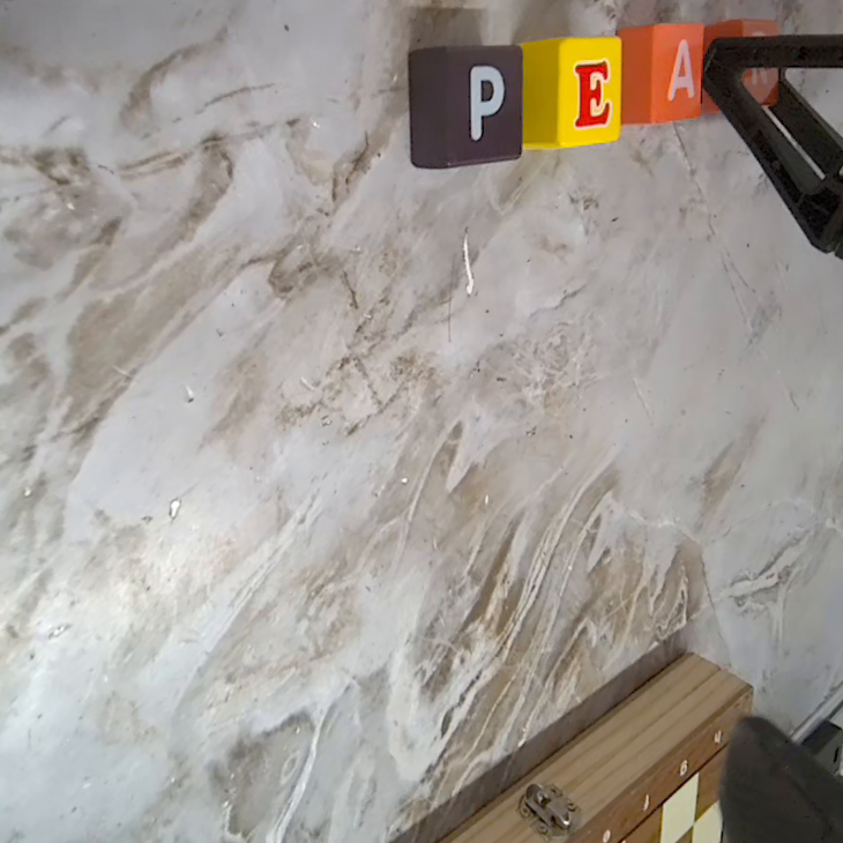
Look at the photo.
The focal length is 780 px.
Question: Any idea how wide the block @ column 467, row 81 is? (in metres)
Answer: approximately 0.033 metres

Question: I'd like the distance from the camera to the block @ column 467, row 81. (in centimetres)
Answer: approximately 20.5 centimetres

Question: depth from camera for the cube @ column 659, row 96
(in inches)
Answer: approximately 10.1 inches

